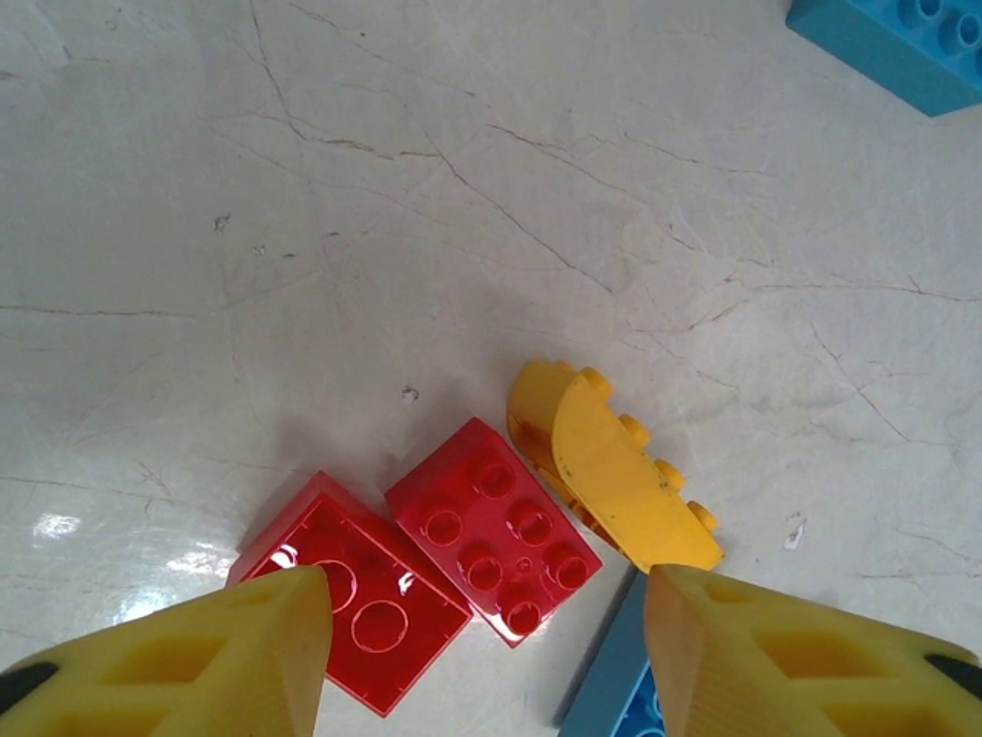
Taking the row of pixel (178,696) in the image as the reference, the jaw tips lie above it.
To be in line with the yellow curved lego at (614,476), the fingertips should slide 30mm right.
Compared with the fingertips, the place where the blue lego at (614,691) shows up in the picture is lower.
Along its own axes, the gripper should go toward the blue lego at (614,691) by 35mm right and 77mm down.
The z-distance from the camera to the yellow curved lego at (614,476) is 139mm.
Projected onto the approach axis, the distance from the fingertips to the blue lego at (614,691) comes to 40mm.
